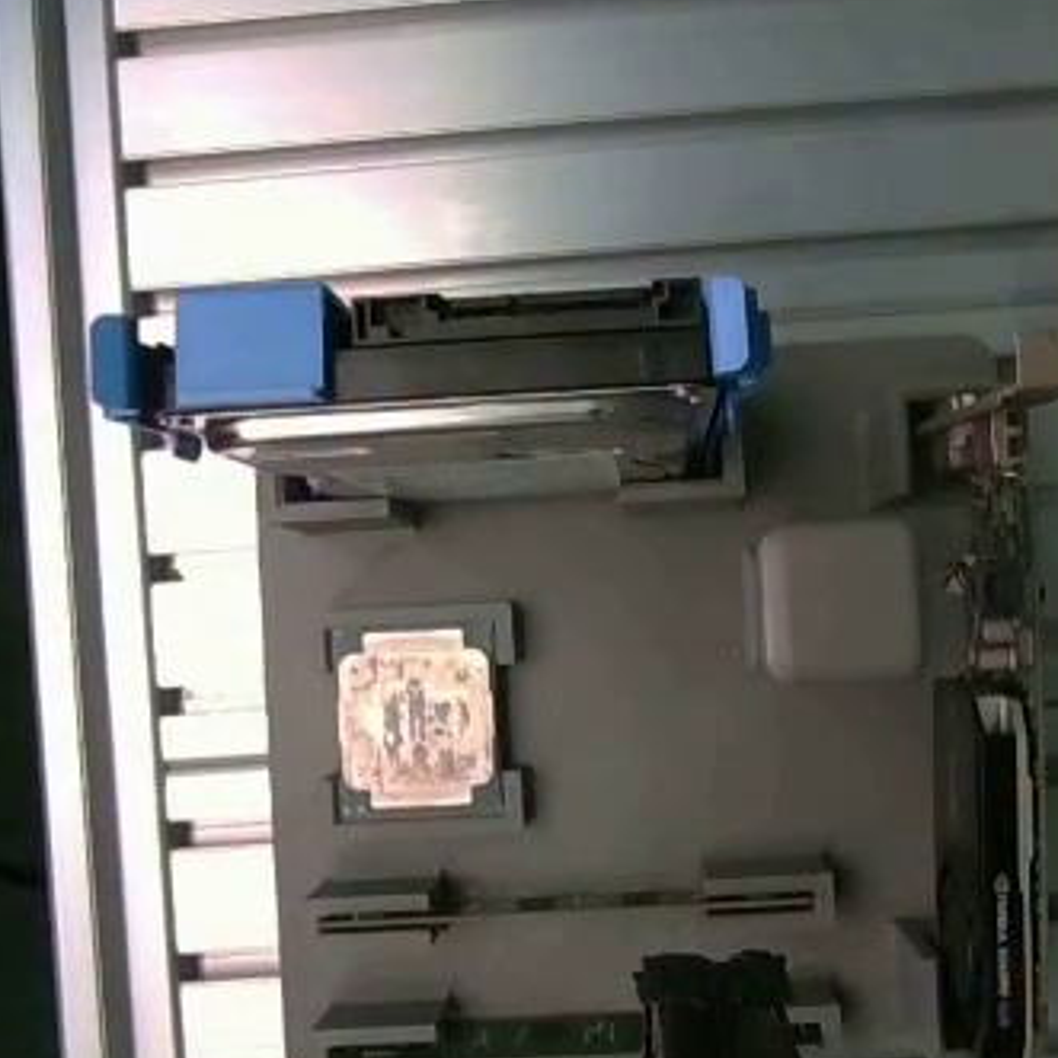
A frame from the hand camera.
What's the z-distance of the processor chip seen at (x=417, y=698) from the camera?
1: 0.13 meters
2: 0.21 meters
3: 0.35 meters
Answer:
3
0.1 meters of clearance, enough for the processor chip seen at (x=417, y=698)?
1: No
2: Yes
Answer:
2
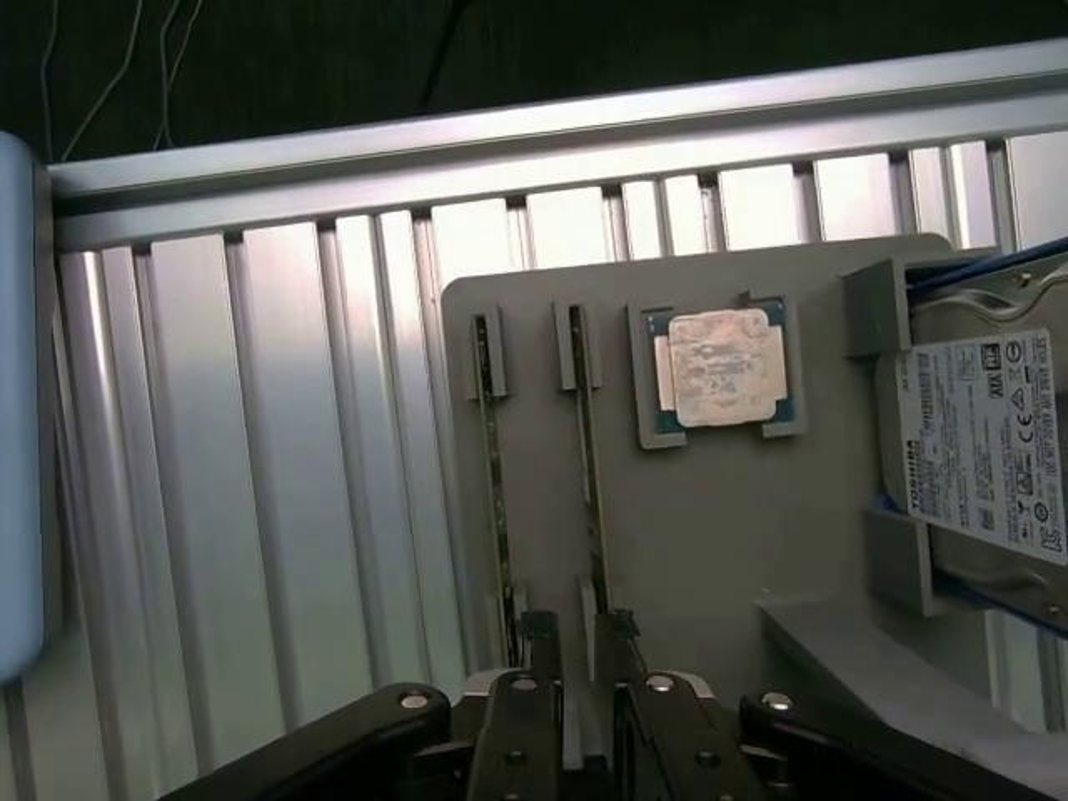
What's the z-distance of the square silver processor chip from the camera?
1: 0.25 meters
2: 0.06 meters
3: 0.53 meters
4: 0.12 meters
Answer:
1
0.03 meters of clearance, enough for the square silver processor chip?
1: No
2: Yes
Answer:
1
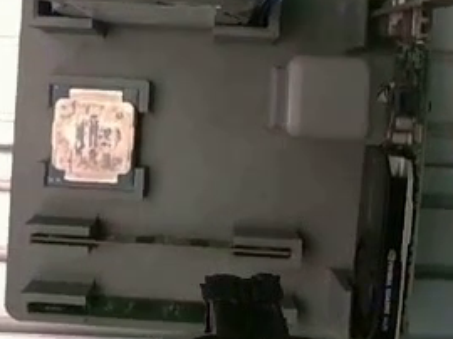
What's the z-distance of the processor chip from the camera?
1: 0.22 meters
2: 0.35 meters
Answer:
2
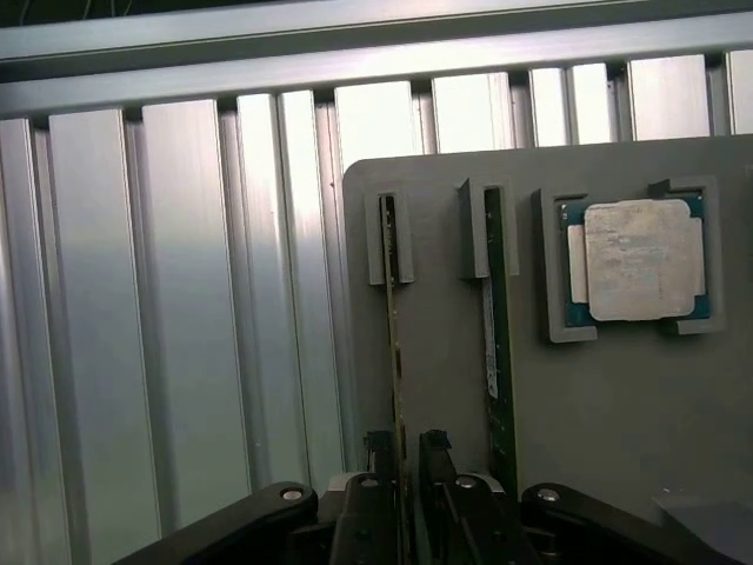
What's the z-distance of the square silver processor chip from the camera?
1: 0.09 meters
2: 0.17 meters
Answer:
2
